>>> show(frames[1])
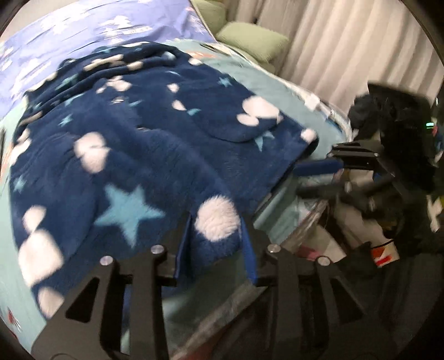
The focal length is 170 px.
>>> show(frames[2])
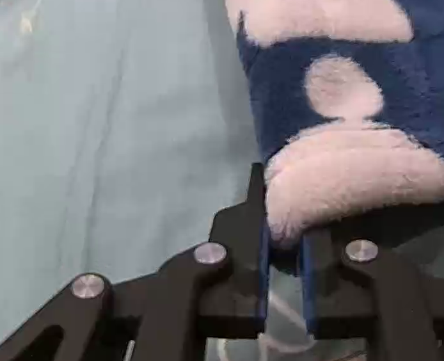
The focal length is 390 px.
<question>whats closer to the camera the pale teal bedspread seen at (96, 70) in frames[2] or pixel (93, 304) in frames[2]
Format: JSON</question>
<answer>{"value": "pixel (93, 304) in frames[2]"}</answer>
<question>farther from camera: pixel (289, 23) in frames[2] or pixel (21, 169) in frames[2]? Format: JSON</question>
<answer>{"value": "pixel (21, 169) in frames[2]"}</answer>
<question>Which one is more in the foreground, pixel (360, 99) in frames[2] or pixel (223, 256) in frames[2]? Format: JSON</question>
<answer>{"value": "pixel (223, 256) in frames[2]"}</answer>
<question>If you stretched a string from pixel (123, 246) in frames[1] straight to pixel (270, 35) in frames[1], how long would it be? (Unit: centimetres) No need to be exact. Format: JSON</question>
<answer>{"value_cm": 126}</answer>
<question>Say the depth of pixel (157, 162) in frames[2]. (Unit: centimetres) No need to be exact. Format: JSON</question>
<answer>{"value_cm": 20}</answer>
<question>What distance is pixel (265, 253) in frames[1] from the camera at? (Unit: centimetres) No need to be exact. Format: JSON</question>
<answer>{"value_cm": 7}</answer>
